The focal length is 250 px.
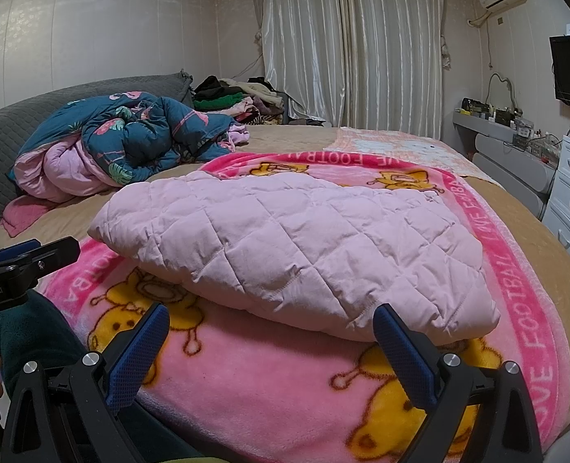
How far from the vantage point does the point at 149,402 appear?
0.21m

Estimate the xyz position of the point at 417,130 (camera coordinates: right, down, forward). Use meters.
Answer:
(1.566, -1.177, 2.481)

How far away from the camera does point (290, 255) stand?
10.12 inches

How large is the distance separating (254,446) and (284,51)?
3.20 meters

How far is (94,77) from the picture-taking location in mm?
1209

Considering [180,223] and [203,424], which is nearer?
[203,424]

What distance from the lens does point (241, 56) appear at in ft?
8.47

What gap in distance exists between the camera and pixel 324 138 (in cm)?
135.6

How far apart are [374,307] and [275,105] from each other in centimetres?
259.3

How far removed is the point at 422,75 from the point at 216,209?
3006mm

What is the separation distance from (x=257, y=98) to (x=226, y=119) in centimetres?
133.9

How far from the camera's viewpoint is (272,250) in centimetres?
26.1

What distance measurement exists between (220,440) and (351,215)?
0.971 ft

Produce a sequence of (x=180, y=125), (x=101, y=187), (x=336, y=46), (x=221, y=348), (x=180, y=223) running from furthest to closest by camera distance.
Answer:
(x=336, y=46) > (x=180, y=125) > (x=101, y=187) > (x=180, y=223) > (x=221, y=348)

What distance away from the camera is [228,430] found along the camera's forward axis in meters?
0.18

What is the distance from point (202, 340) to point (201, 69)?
3.10 metres

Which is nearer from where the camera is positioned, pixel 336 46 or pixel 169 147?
pixel 169 147

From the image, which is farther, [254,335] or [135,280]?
[135,280]

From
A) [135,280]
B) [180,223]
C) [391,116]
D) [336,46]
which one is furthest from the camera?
[391,116]

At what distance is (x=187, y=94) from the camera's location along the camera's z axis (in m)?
2.02

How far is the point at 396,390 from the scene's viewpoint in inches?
7.80

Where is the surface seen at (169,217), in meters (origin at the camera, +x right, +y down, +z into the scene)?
(-0.152, -0.019, 0.307)

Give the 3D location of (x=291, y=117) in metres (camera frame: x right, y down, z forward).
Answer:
(0.091, -1.341, 2.742)
